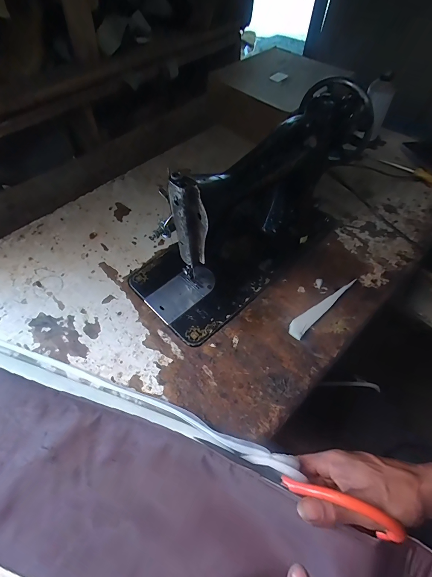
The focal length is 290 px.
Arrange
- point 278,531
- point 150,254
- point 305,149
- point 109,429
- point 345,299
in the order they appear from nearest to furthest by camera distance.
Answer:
1. point 278,531
2. point 109,429
3. point 305,149
4. point 345,299
5. point 150,254

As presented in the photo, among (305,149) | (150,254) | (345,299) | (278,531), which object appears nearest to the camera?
(278,531)

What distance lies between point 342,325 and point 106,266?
40.0cm

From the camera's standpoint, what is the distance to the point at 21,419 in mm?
355

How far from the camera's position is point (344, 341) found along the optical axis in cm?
42.0

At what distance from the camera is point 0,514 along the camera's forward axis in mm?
300

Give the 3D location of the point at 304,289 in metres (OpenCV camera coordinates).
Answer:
(0.146, 0.002, 0.479)

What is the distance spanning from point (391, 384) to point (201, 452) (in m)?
1.12

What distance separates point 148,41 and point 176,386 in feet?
2.43

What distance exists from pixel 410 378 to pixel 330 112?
110.9 cm

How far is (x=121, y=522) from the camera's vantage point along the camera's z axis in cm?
30.2

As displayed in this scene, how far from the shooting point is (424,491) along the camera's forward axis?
0.27 meters

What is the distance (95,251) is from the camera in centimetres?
52.8

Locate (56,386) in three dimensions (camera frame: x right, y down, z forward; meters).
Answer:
(-0.209, 0.127, 0.379)

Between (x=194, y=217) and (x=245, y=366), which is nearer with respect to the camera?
(x=194, y=217)

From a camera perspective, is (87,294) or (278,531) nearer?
(278,531)

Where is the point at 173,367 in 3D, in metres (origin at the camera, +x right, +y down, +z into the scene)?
(-0.060, 0.110, 0.407)

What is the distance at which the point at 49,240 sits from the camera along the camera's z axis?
545 mm

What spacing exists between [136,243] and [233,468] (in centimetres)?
39.5

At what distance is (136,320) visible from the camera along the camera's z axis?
450 mm

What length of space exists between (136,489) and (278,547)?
0.16m

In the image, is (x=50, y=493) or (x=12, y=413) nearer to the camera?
(x=50, y=493)

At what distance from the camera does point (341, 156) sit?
0.52 meters
